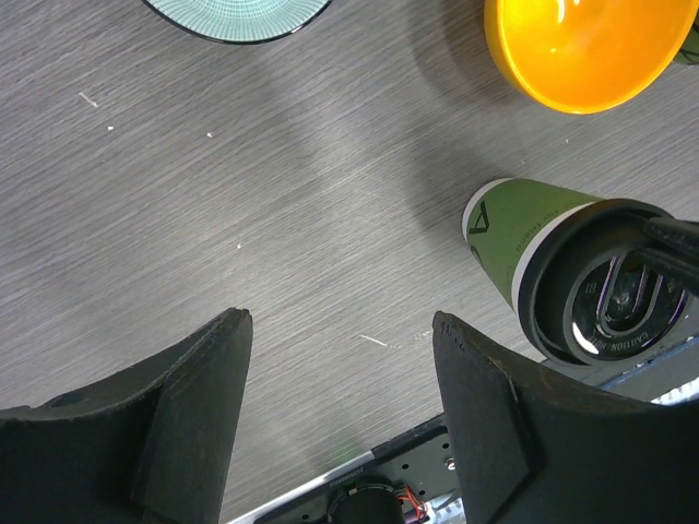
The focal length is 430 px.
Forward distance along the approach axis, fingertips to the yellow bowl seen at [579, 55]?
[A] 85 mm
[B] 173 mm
B
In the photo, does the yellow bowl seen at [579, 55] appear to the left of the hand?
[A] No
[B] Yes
A
